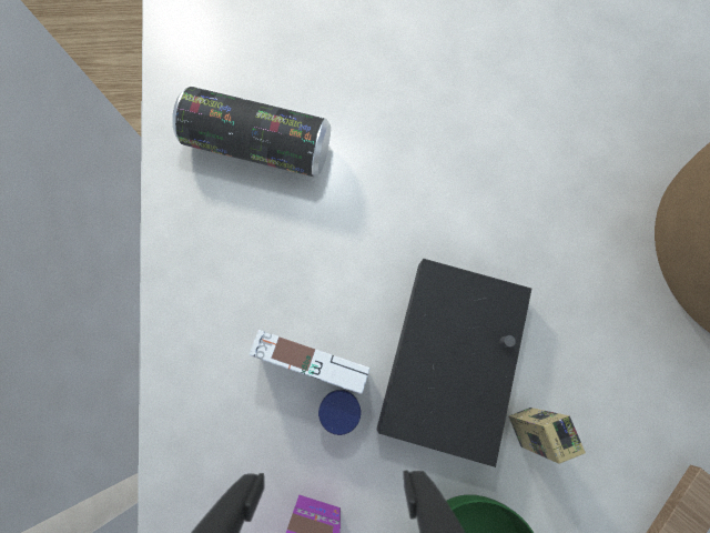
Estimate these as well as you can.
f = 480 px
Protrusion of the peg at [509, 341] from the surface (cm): 1.2
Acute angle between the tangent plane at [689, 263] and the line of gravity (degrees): 5
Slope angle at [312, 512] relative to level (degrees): 90
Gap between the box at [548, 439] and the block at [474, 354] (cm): 1.1
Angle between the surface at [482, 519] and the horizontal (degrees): 0
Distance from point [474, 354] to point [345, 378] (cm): 11.2
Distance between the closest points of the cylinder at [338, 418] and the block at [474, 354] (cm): 1.7
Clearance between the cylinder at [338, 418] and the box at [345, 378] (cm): 0.3
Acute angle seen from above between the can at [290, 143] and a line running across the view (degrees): 14
